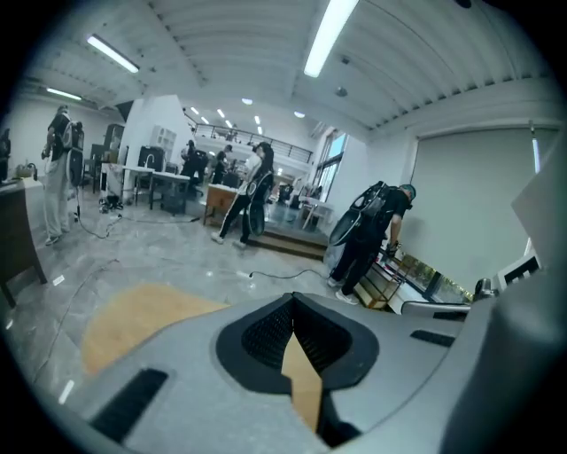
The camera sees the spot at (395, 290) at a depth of 1.29 m.
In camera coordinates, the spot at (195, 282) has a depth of 1.05 m.
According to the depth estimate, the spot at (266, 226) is 2.66 m from the camera.
